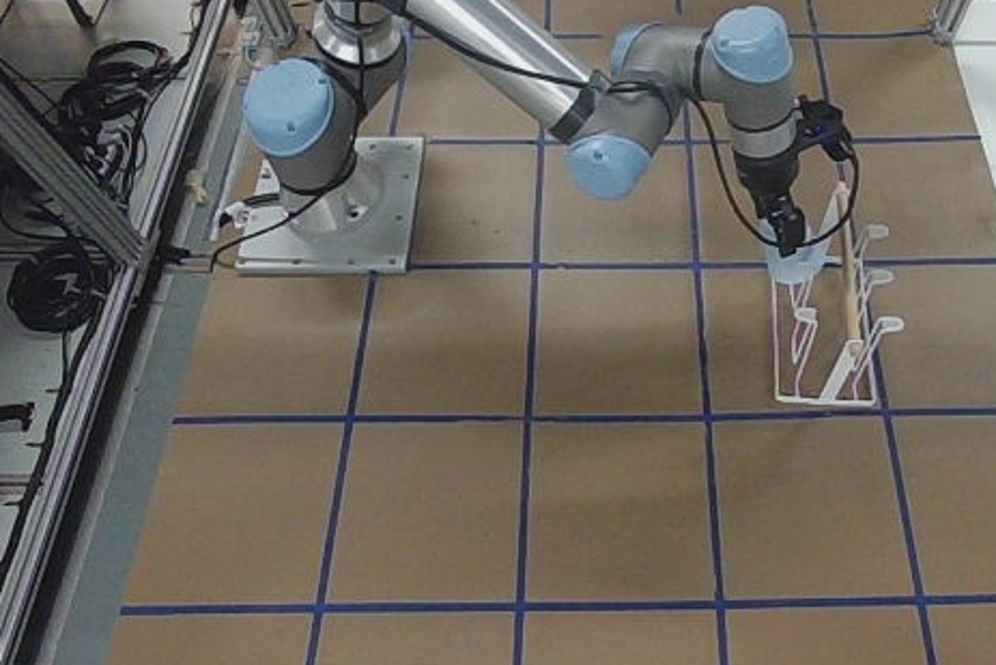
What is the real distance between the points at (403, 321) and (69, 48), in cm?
190.4
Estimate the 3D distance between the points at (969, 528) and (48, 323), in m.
2.002
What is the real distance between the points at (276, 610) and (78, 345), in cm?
127.3
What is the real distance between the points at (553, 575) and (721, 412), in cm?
30.2
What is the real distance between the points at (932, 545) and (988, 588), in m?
0.076
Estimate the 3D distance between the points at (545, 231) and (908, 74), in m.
0.690
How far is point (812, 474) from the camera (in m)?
1.020
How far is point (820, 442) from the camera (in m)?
1.041
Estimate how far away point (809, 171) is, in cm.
126.2
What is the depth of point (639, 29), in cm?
86.1
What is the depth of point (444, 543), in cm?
98.2
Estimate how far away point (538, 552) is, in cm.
97.6
